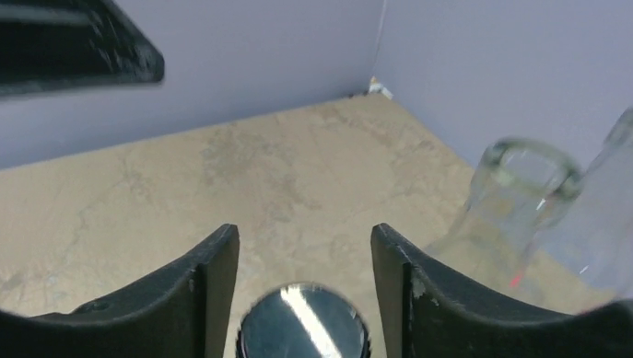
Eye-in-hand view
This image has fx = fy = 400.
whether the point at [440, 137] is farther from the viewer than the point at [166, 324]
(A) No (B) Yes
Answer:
(B)
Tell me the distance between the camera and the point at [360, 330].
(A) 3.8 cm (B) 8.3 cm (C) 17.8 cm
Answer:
(B)
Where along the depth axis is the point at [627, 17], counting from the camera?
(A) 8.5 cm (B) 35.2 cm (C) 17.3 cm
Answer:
(B)
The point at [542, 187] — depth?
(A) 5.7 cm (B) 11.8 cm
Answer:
(B)
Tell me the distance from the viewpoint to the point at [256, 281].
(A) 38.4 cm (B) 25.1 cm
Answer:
(A)
